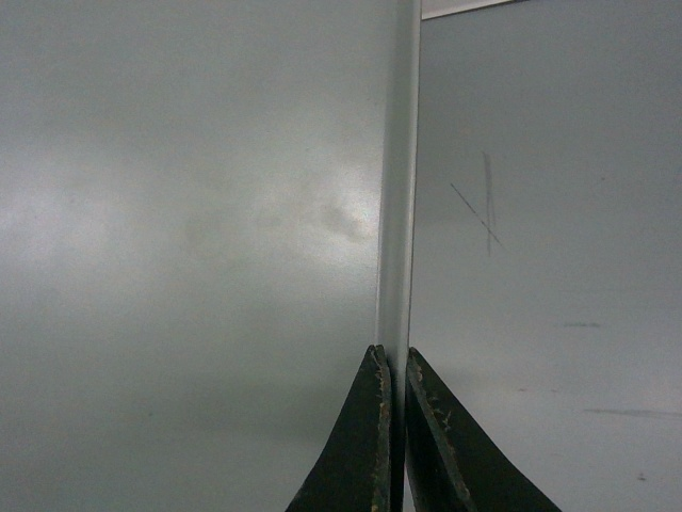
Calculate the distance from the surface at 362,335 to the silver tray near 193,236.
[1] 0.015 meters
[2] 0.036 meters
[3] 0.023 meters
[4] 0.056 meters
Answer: 4
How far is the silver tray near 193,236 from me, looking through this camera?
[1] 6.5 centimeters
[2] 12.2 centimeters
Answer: 2
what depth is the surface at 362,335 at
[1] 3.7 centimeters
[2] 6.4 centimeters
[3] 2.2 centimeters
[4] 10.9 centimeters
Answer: 4
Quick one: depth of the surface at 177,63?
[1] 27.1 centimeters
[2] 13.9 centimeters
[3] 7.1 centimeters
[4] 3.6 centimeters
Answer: 2
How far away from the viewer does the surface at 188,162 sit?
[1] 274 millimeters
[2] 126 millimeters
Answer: 2
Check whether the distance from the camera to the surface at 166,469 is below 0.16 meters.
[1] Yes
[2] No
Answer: 1
